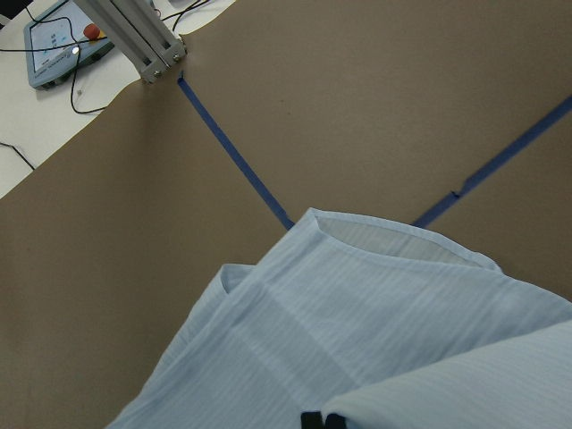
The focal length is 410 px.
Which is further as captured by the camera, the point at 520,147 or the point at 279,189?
the point at 279,189

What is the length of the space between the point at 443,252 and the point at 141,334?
0.955ft

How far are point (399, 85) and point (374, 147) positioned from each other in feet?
0.238

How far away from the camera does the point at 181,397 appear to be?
0.356 meters

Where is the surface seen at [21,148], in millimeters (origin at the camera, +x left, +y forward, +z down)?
(507, 788, -123)

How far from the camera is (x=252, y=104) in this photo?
1.547ft

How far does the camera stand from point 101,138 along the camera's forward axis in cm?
54.4

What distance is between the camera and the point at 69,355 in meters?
0.427

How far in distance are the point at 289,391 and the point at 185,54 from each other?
43.2 cm

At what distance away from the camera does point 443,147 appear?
0.365 m

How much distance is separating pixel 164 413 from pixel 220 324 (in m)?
0.087

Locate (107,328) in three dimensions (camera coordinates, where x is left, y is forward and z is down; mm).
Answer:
(183, 422, 118)

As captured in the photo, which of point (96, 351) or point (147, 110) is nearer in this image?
point (96, 351)

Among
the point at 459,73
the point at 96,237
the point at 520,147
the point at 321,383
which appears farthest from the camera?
the point at 96,237

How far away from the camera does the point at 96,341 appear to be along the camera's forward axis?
1.382 ft

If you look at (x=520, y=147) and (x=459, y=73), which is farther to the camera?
(x=459, y=73)

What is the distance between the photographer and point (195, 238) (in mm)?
427

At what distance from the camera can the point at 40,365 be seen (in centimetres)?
43.5

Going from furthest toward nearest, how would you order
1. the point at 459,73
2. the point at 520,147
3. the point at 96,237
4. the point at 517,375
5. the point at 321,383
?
the point at 96,237 > the point at 459,73 > the point at 520,147 > the point at 321,383 > the point at 517,375

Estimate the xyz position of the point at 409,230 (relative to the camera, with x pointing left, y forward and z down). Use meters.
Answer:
(-0.102, 0.345, 0.014)

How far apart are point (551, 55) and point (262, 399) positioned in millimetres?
385

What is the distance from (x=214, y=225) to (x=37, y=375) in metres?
0.245

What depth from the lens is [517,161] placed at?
1.106 feet
